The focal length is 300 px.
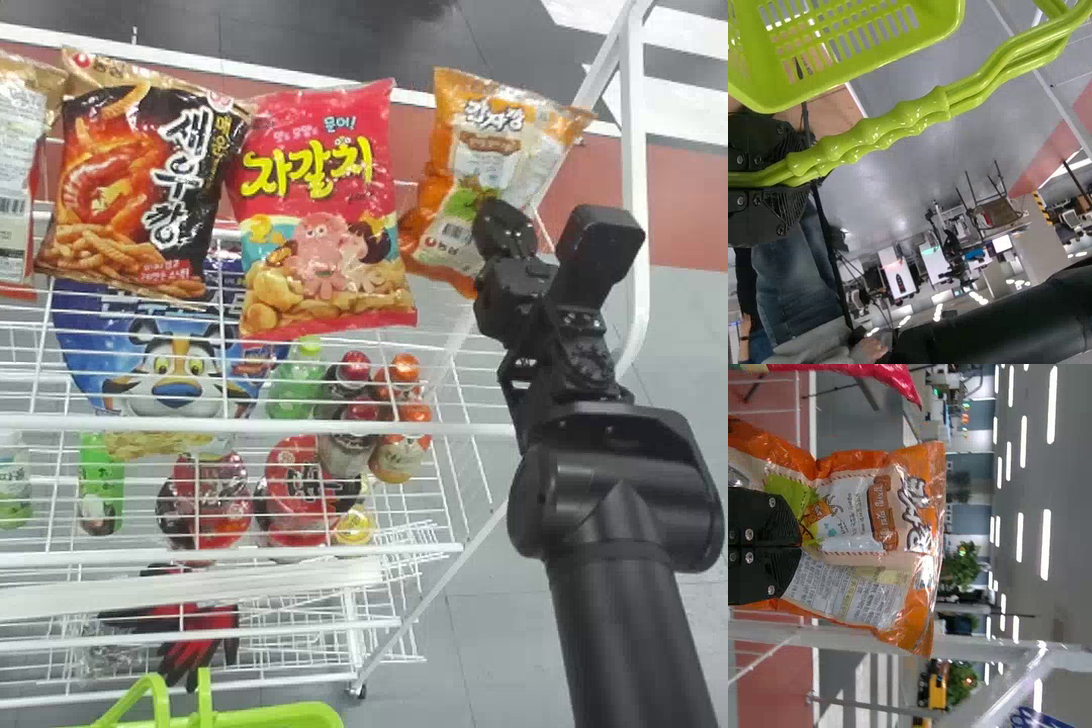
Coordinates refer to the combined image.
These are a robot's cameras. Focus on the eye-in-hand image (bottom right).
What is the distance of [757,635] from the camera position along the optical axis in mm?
271

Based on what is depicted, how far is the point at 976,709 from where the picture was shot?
151 mm

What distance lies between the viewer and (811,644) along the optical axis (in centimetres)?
26.0

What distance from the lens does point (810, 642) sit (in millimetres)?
260

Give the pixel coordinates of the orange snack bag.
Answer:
(856, 512)

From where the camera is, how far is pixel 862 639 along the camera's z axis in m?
0.249
